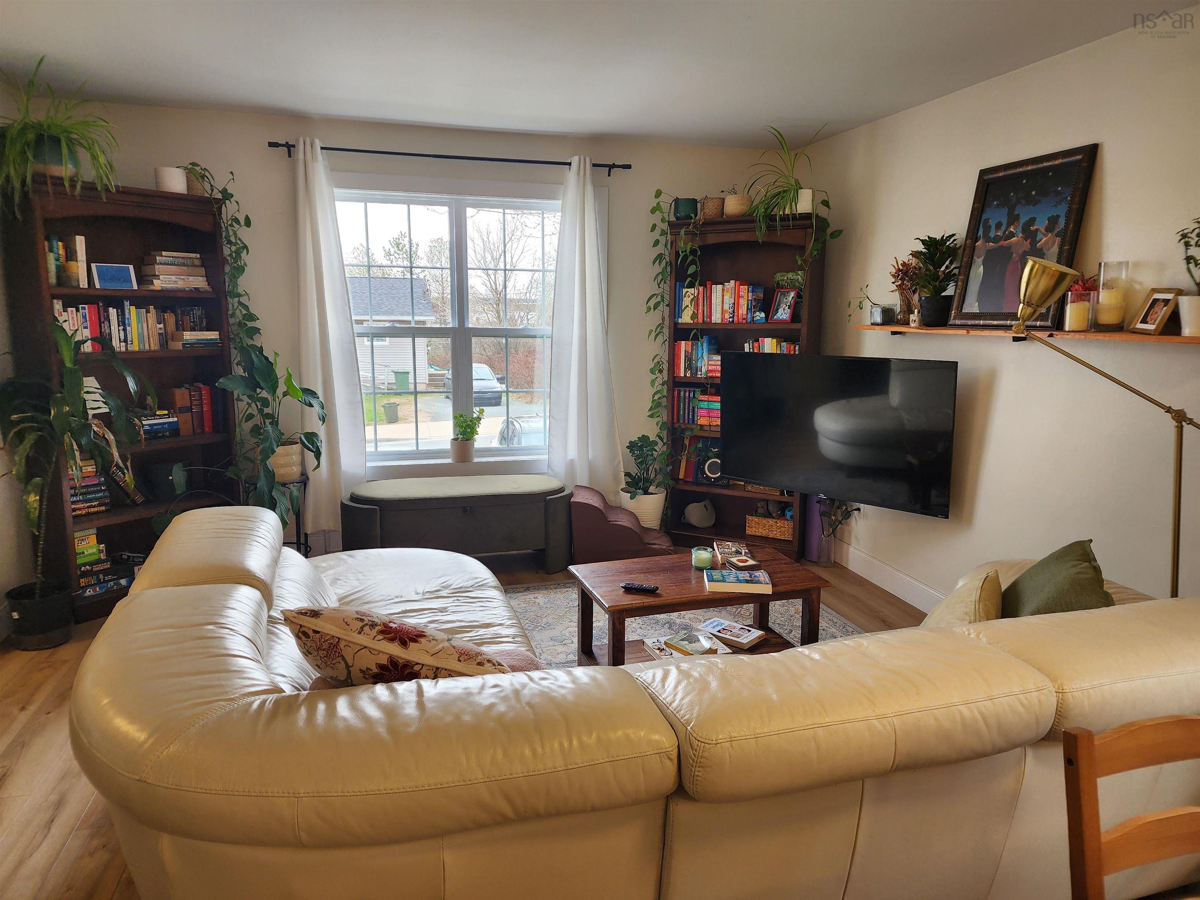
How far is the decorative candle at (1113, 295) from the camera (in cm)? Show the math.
Edges: (1114, 261), (1107, 330)
True size ≈ 23.8 cm
Apparent size = sqrt((1114 - 1107)^2 + (330 - 261)^2) = 69 px
Focal length ≈ 800 px
Distance = focal length * true size / apparent size = 800 * 23.8 / 69 = 275.9 cm
